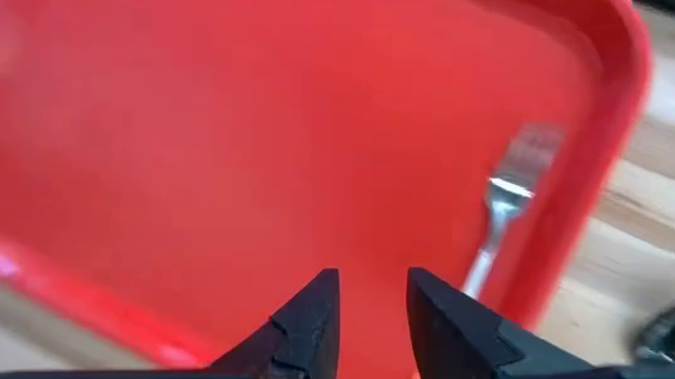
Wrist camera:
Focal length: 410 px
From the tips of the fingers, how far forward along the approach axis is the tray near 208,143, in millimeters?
207 millimeters
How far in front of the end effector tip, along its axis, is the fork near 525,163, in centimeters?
17.4 centimeters
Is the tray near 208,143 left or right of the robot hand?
left
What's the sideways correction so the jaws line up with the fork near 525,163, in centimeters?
11.5 centimeters right
